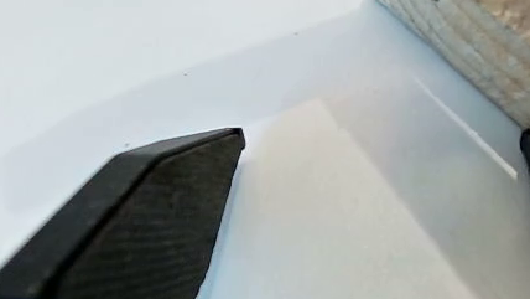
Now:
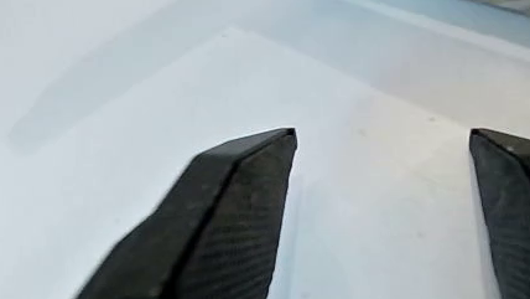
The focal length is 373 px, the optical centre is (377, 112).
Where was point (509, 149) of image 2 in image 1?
on the gripper
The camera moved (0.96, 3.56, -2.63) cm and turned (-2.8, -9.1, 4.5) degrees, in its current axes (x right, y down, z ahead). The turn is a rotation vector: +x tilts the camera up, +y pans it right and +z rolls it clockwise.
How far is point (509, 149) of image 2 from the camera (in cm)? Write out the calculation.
Match in image 1: it moves with the camera, so can't triangulate
Depth by eye ≈ 7.7 cm
